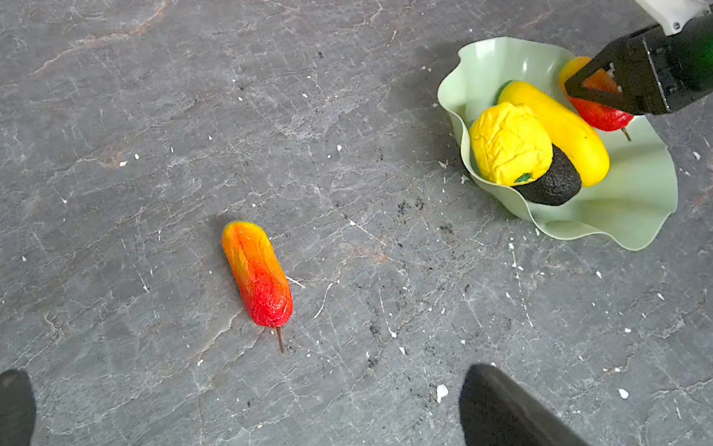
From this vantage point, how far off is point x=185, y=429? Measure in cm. 31.5 centimeters
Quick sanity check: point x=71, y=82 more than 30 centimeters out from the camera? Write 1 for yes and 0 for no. 1
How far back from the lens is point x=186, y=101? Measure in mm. 420 millimeters
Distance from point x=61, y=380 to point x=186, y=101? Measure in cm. 25.8 centimeters
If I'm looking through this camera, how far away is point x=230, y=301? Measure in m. 0.359 meters
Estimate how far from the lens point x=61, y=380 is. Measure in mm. 295 millimeters
